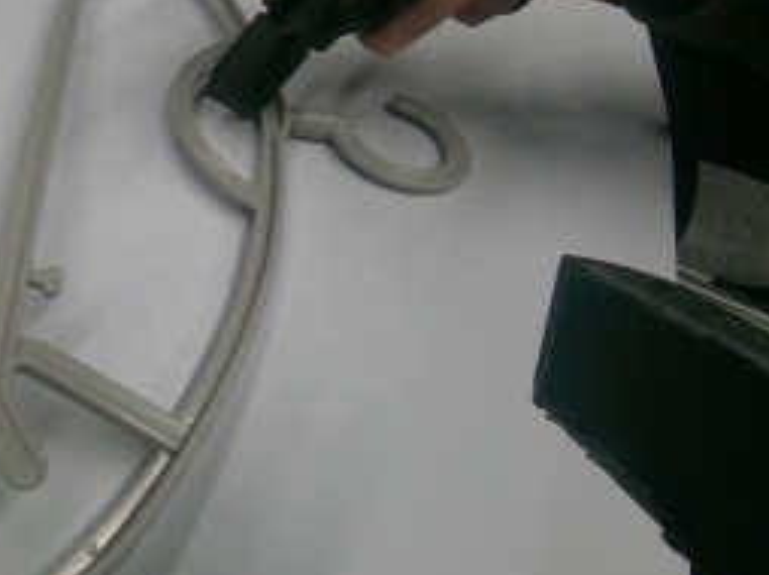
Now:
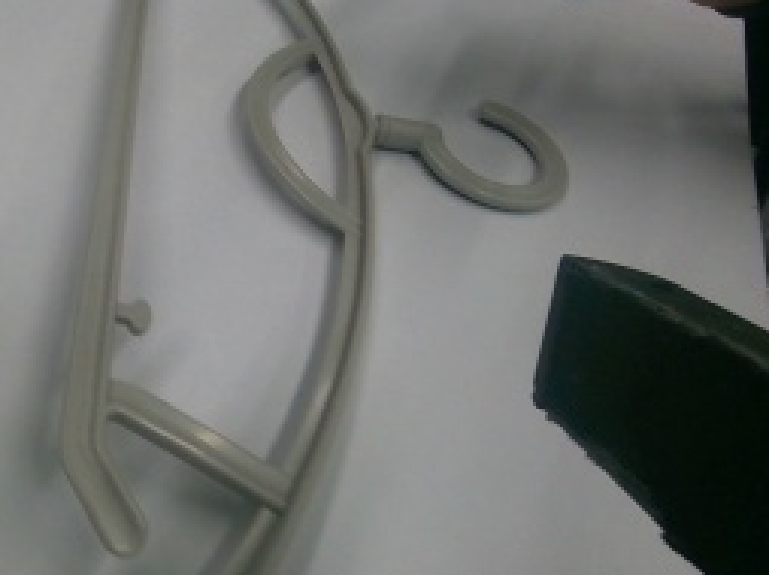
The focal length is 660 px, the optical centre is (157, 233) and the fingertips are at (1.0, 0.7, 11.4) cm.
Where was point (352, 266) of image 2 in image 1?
[261, 240]
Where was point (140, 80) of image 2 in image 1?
[73, 74]
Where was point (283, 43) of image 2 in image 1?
[210, 41]
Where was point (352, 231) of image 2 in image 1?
[263, 210]
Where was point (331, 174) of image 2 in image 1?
[248, 159]
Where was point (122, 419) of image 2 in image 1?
[29, 370]
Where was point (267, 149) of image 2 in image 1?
[188, 136]
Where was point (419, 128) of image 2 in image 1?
[333, 118]
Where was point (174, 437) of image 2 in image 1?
[78, 387]
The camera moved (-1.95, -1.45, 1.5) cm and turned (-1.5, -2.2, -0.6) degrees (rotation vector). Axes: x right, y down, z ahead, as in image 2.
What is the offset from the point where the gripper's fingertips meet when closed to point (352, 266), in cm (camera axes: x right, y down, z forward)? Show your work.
In image 1: (261, 240)
Lens distortion: small
Without the rotation = (261, 240) rotated by (1.5, 2.2, 0.6) degrees = (287, 224)
Shift in x = 287 − 352 = -65 px
Pixels from centre = 287 − 157 = 130 px
Depth = (focal length × move right − pixels from centre × move ahead) / shift = (660 × (-1.95) − 130 × 1.5) / (-65) = (-1287 − 195) / (-65) = -1482 / (-65) = 22.8 cm
Right of the camera = (x − centre x) × depth / focal length = (352 − 157) × 22.8 / 660 = 6.7 cm
Down from the camera = (y − centre y) × depth / focal length = (266 − 233) × 22.8 / 660 = 1.1 cm
Offset = (right, down, depth) − fingertips = (6.7, 1.1, 22.8) − (1.0, 0.7, 11.4) = (5.7, 0.4, 11.4) cm
Would closing now pinch that exact spot? no
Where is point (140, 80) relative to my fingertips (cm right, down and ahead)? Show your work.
In image 1: (73, 74)
Lens distortion: small
Without the rotation = (73, 74) rotated by (1.5, 2.2, 0.6) degrees = (100, 56)
Shift in x = 100 − 140 = -40 px
Pixels from centre = 100 − 157 = -57 px
Depth = (focal length × move right − pixels from centre × move ahead) / shift = (660 × (-1.95) − (-57) × 1.5) / (-40) = (-1287 − (-85.5)) / (-40) = -1201.5 / (-40) = 30.0 cm
Right of the camera = (x − centre x) × depth / focal length = (140 − 157) × 30.0 / 660 = -0.8 cm
Down from the camera = (y − centre y) × depth / focal length = (80 − 233) × 30.0 / 660 = -7.0 cm
Offset = (right, down, depth) − fingertips = (-0.8, -7.0, 30.0) − (1.0, 0.7, 11.4) = (-1.8, -7.7, 18.6) cm
Would closing now pinch that exact spot? no
